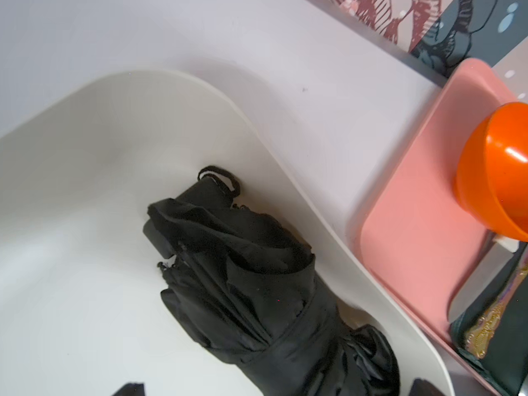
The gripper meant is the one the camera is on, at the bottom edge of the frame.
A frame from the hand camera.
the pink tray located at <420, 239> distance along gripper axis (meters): 0.166
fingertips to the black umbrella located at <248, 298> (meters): 0.054
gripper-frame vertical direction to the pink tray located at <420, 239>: down
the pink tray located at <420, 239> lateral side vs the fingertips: right
